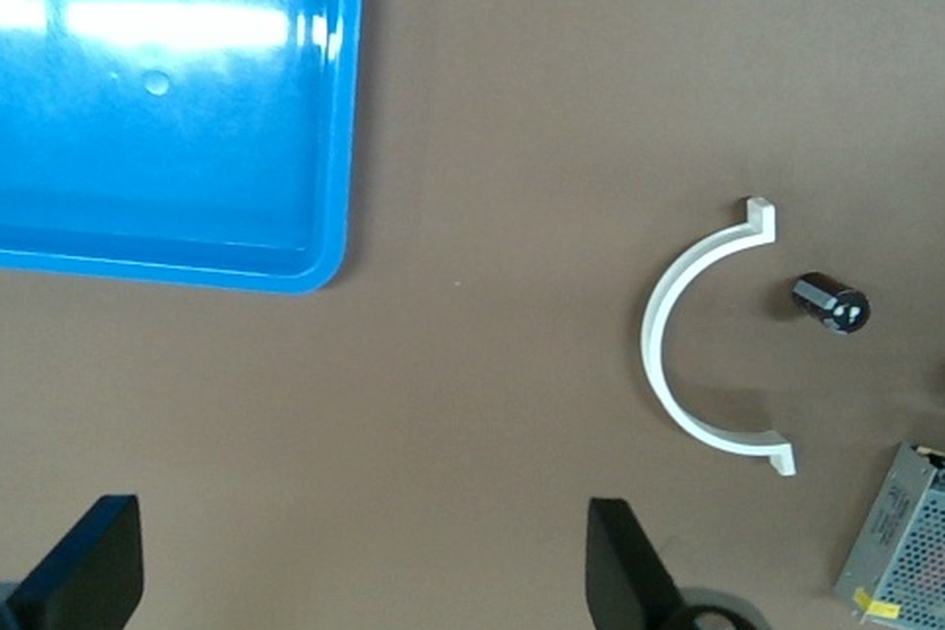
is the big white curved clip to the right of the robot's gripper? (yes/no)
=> Yes.
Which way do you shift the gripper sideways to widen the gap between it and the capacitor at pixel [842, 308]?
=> left
